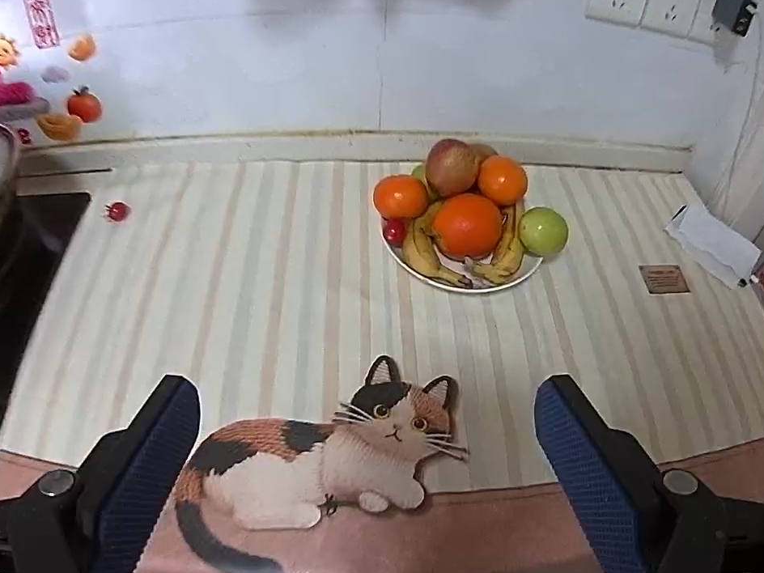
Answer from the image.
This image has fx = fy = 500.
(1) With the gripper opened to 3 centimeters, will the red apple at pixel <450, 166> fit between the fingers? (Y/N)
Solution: N.
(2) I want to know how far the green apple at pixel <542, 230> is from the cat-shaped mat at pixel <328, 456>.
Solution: Taking depth into account, the green apple at pixel <542, 230> and the cat-shaped mat at pixel <328, 456> are 33.2 centimeters apart.
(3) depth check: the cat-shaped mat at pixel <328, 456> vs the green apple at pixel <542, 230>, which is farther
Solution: For the cat-shaped mat at pixel <328, 456> versus the green apple at pixel <542, 230>, the deeper object is the green apple.
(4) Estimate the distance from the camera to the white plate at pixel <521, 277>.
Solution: Looking through the camera, the white plate at pixel <521, 277> is about 53.8 centimeters away.
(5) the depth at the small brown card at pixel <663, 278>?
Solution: The small brown card at pixel <663, 278> sits 58.0 centimeters from the camera.
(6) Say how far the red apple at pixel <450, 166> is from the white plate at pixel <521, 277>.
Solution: The vector from the red apple at pixel <450, 166> to the white plate at pixel <521, 277> has a length of 14.8 centimeters.
